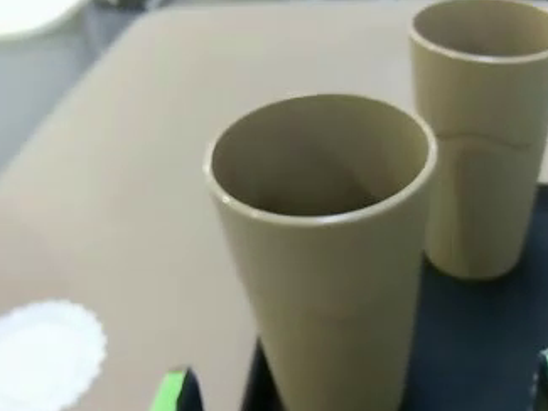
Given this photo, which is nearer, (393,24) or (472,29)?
(472,29)

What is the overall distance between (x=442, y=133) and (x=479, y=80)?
43 mm

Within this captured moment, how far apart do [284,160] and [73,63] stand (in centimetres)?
105.3

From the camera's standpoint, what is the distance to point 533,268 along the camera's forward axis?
0.375 meters

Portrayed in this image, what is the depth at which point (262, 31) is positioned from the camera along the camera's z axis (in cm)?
72.3

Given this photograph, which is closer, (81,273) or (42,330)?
(42,330)

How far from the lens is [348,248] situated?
0.204 m

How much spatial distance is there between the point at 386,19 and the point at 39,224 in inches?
18.49

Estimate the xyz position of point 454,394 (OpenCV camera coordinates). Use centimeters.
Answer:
(9.6, 10.3, 31.3)

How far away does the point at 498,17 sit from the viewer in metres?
0.328

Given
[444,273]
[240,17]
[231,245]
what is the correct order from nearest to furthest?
[231,245], [444,273], [240,17]

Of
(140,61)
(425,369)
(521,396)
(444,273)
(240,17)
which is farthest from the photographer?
(240,17)

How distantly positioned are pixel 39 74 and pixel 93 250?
91.3 cm

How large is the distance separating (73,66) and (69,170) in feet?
2.462

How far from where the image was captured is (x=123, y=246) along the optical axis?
0.447 m

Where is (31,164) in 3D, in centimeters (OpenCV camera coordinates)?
(-22.9, -3.7, 55.3)

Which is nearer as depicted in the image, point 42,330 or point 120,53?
point 42,330

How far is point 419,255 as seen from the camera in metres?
0.237

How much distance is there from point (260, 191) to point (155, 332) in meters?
0.154

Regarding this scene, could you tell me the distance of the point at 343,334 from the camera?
0.237 meters

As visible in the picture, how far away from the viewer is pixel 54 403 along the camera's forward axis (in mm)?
342

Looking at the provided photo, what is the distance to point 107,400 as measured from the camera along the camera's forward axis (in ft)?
1.120

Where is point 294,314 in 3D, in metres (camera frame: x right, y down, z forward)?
(0.007, 0.041, 0.232)
